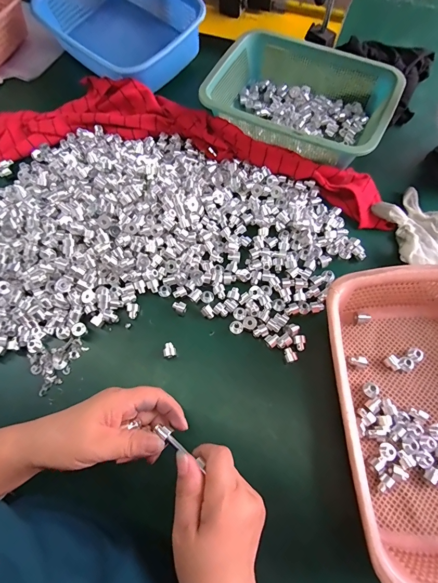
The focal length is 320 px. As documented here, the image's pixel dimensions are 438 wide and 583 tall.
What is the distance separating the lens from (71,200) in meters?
0.437

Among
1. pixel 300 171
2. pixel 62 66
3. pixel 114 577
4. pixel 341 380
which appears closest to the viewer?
pixel 114 577

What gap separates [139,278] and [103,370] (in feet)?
0.403

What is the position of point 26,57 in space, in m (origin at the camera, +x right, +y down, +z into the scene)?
(-0.381, -0.464, 0.638)

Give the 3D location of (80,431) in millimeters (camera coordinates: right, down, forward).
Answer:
(-120, 121, 279)

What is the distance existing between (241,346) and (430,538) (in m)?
0.264

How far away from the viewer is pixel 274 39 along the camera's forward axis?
1.760 ft

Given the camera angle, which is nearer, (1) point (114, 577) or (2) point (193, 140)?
(1) point (114, 577)

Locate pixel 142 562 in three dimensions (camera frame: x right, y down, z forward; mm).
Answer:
(-62, 222, 264)

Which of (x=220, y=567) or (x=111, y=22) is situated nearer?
(x=220, y=567)

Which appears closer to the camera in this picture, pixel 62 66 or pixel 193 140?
pixel 193 140

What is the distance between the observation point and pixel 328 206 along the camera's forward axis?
47.4cm

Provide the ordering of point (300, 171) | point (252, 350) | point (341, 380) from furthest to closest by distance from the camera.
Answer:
1. point (300, 171)
2. point (252, 350)
3. point (341, 380)

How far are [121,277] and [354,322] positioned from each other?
30.6 centimetres

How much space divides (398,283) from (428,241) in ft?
0.409

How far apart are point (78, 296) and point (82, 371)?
0.307 feet

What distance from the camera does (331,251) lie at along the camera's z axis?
1.472ft

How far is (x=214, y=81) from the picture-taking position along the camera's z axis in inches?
19.62

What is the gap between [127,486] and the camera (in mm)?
325

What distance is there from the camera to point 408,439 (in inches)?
13.78

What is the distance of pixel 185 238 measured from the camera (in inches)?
17.28

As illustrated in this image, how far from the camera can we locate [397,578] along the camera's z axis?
0.831ft

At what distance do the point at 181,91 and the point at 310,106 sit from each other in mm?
282
